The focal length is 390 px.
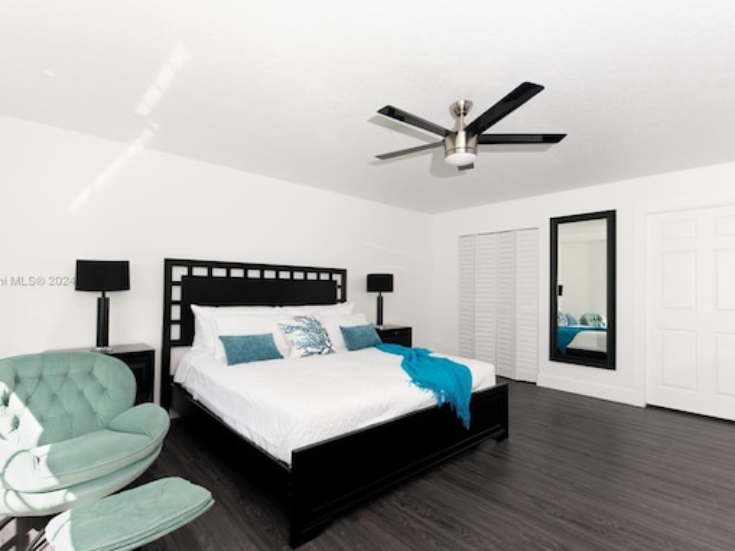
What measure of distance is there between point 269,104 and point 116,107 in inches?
45.8

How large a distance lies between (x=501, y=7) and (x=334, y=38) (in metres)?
0.83

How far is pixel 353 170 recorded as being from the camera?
14.4 feet

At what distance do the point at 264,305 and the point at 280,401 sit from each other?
2239 millimetres

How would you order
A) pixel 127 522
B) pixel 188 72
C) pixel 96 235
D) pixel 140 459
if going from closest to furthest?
1. pixel 127 522
2. pixel 140 459
3. pixel 188 72
4. pixel 96 235

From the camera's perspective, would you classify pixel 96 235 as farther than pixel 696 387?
No

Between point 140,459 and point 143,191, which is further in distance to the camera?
point 143,191

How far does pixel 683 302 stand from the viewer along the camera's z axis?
447 cm

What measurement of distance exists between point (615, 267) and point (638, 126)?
7.13 ft

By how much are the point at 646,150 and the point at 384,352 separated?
3.14 m

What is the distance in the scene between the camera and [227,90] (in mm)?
2603

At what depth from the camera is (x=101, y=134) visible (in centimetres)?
337

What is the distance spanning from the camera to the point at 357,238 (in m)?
5.67

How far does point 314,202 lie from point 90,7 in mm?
3356

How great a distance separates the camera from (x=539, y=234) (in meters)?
5.54

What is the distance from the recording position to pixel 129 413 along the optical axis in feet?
7.61

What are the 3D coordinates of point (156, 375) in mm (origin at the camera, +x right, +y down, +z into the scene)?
(-2071, 982, 3725)

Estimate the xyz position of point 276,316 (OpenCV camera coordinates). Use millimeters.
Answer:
(-927, 415, 3895)

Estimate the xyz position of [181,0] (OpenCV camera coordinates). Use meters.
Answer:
(-0.87, -1.28, 1.80)

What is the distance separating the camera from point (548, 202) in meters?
5.45

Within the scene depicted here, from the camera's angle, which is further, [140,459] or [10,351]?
[10,351]

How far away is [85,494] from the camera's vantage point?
5.79 feet

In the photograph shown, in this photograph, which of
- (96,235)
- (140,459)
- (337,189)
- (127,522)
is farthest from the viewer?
(337,189)
